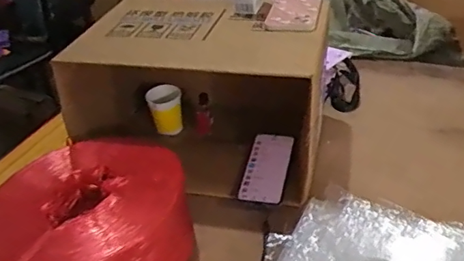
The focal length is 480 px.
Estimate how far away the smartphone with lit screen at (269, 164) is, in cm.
82.8
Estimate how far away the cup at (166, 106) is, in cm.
92.7
